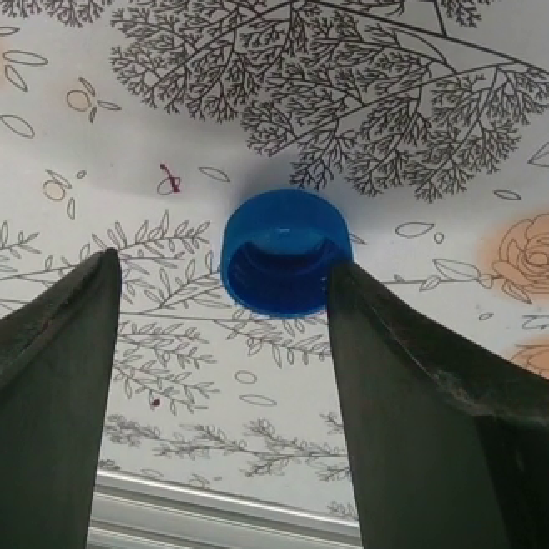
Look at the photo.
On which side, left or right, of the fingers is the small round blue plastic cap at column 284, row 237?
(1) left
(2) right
2
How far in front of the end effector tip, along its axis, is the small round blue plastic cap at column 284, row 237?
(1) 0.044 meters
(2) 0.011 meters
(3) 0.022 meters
2
